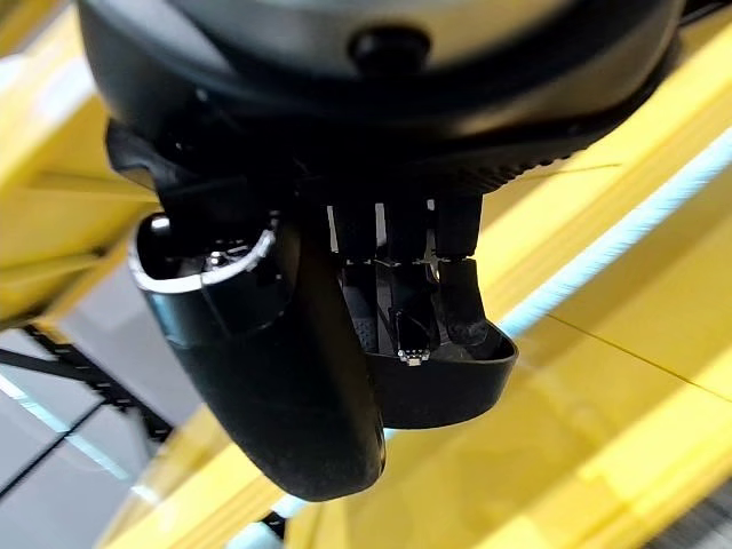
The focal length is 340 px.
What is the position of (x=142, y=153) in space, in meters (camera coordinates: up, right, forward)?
(0.022, -0.038, 0.059)

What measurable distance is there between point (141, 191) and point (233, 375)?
52.9 centimetres

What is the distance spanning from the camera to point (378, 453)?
85 mm

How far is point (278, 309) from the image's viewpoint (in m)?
0.06

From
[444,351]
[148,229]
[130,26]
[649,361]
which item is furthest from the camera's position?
[649,361]

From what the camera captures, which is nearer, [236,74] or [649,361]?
[236,74]

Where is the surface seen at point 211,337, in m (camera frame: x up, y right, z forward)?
(-0.009, -0.027, 0.061)

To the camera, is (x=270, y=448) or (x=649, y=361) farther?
(x=649, y=361)

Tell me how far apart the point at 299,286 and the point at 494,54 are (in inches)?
1.81

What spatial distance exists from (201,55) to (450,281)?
97mm

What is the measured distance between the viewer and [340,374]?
0.07 metres

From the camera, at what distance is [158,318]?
61 mm

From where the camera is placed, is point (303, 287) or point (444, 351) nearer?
point (303, 287)

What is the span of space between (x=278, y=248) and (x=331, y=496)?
0.07 meters

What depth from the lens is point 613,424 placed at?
53.1 centimetres

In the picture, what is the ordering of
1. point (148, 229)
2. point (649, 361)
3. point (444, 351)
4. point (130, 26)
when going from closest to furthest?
point (130, 26) < point (148, 229) < point (444, 351) < point (649, 361)

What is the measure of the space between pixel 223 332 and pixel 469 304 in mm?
84

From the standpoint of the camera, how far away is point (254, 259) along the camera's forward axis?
0.06 metres

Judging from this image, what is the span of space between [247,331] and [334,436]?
0.03m

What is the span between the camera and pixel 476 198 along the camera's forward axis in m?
0.11

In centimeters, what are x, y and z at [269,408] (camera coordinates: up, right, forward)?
(-2.5, -1.9, 7.0)

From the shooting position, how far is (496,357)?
12.9 cm

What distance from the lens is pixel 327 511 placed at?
32.78 inches
